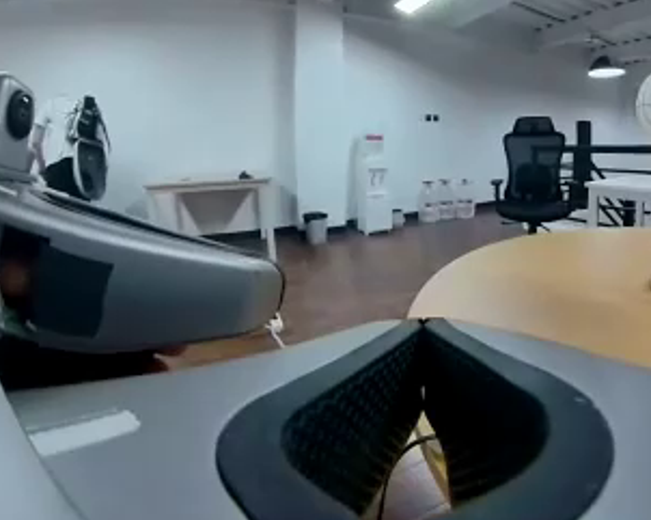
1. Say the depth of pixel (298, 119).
329.4 cm
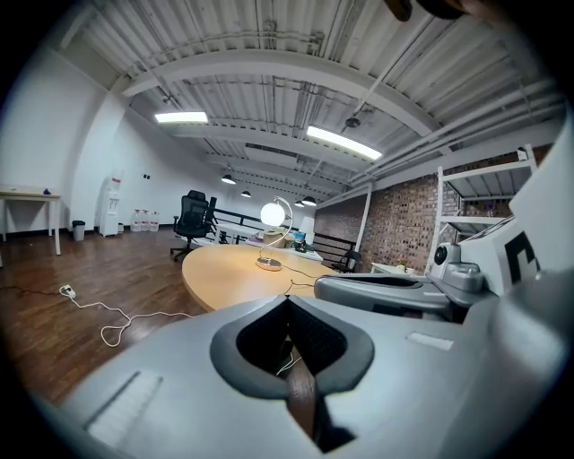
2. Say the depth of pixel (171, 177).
317.4 cm
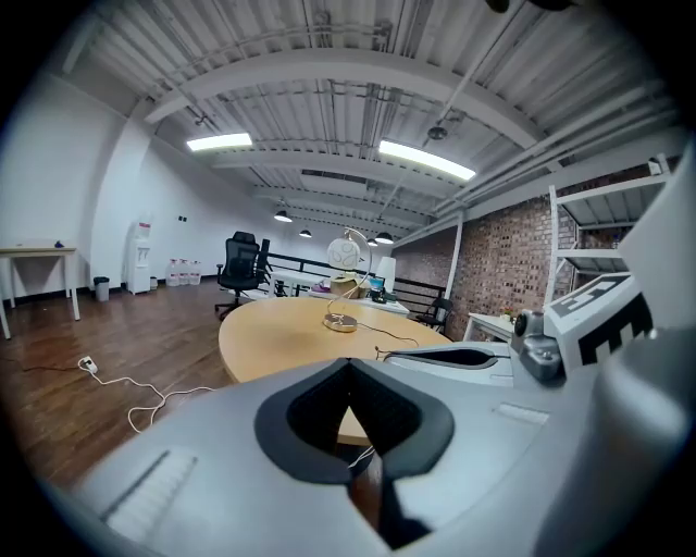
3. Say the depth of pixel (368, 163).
257.6 cm
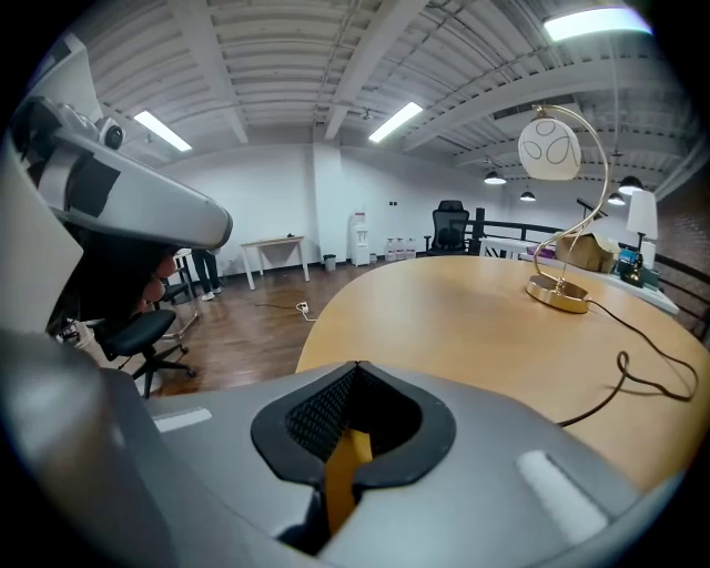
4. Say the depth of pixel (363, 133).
297.3 cm
